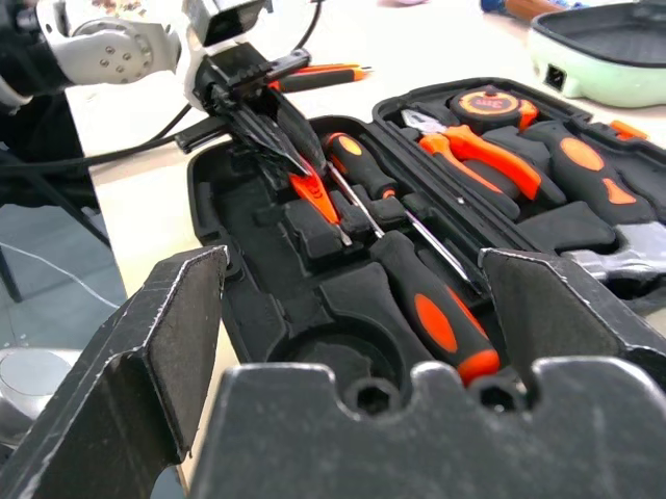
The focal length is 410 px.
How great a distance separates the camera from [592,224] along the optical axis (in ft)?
0.740

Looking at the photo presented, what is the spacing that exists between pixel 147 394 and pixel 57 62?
0.317 m

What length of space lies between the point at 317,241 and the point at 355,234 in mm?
22

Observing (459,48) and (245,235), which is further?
(459,48)

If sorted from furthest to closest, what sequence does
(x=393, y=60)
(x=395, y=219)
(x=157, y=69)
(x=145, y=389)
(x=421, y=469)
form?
1. (x=393, y=60)
2. (x=157, y=69)
3. (x=395, y=219)
4. (x=145, y=389)
5. (x=421, y=469)

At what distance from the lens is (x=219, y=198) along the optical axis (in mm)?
284

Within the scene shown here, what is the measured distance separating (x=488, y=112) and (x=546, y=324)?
0.284m

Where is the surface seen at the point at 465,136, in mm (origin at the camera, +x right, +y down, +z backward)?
(98, -78, -294)

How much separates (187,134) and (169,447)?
0.801 ft

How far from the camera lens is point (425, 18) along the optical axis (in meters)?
0.617

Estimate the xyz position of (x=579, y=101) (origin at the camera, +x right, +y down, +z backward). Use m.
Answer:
(0.230, -0.132, -0.375)

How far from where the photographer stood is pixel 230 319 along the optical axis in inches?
7.51

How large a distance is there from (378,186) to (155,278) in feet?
0.674

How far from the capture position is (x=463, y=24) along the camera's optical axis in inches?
22.83

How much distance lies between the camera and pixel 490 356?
6.64 inches

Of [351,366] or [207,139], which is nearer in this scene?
[351,366]

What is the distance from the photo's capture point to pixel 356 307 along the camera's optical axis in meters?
0.194

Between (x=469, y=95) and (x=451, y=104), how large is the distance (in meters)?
0.020

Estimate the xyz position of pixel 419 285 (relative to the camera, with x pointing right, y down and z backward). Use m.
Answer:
(0.044, 0.019, -0.199)

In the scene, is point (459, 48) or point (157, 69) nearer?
point (157, 69)

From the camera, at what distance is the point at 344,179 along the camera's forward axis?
0.952 feet

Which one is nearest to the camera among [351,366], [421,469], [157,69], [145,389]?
[421,469]

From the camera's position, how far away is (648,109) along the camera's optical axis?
0.362 m
